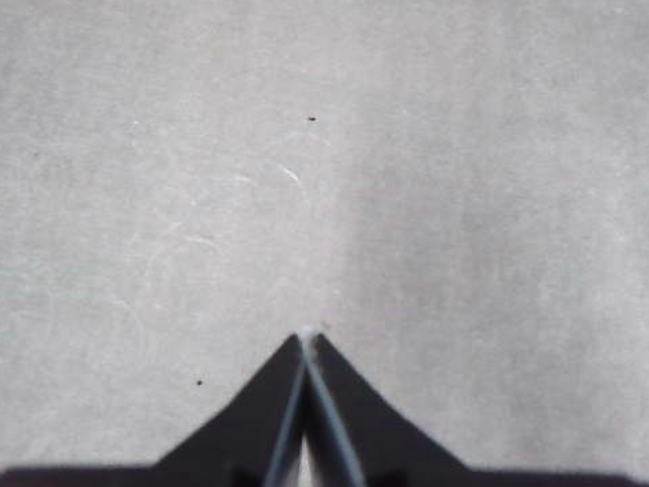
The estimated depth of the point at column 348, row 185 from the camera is 40.0 cm.
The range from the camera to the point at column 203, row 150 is 38.4 cm.
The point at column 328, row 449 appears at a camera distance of 9.8 cm.
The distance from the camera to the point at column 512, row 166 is 43.4 cm.
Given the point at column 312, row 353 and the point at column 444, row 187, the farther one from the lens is the point at column 444, row 187.
